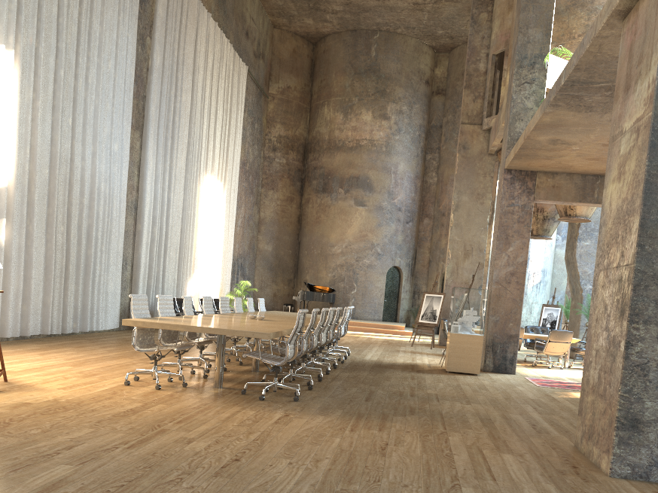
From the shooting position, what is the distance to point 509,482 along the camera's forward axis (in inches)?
175

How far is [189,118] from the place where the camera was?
18456mm

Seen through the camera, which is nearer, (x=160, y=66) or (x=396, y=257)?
(x=160, y=66)

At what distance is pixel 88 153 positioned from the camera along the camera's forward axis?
13078 millimetres

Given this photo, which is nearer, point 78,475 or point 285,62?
point 78,475

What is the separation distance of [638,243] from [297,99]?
961 inches

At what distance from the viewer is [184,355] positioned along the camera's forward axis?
1088 cm

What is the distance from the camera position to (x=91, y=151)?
13166 mm

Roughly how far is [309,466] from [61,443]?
5.74 feet

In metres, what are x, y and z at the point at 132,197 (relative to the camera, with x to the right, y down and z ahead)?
(-4.44, -1.08, 15.42)

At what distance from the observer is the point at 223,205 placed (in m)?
21.7

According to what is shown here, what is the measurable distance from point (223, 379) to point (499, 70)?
15.8 metres

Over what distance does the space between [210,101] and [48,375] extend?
13.7 meters

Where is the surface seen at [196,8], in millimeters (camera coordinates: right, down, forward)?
(-3449, -6147, 18533)

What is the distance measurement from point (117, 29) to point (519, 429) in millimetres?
11470

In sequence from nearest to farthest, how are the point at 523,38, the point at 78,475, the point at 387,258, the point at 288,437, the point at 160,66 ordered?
the point at 78,475 < the point at 288,437 < the point at 523,38 < the point at 160,66 < the point at 387,258

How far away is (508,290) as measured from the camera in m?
12.5

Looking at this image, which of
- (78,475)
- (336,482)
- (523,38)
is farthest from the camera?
(523,38)

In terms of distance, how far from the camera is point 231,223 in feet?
74.9

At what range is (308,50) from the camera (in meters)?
28.8

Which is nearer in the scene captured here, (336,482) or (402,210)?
(336,482)

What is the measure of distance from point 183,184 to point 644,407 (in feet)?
48.9

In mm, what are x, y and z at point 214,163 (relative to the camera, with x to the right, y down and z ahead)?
(-3411, -2436, 20498)
